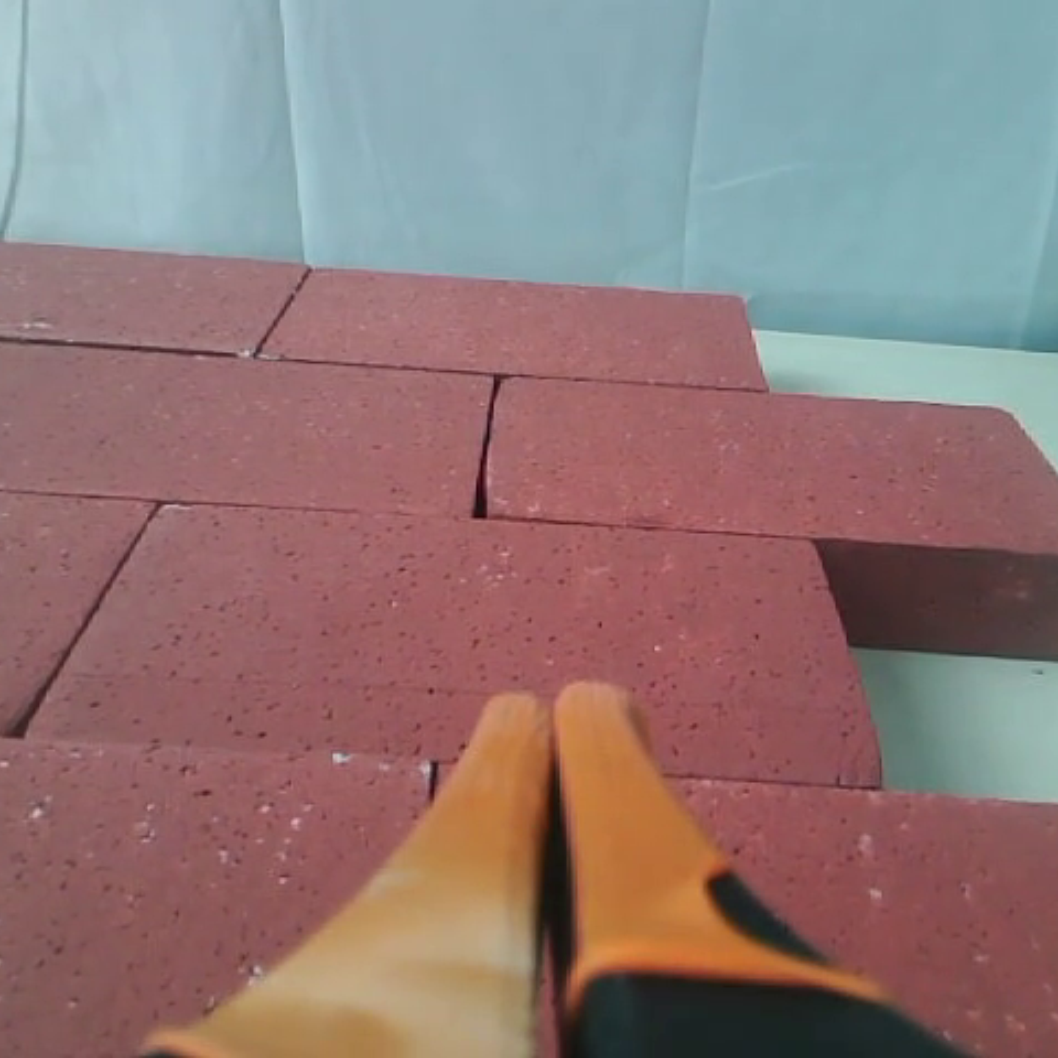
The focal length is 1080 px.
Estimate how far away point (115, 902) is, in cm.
25.1
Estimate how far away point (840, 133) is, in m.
0.627
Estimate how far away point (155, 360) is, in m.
0.488
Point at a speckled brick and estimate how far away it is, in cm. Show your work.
Location: (353, 633)
Endpoints: (95, 618), (852, 663)
Size in pixels = √((852 − 95)² + (663 − 618)²) = 758 px
Physical size ≈ 23.4 cm
Depth = focal length × physical size ÷ size in pixels = 1080 × 23.4 ÷ 758 = 33.3 cm
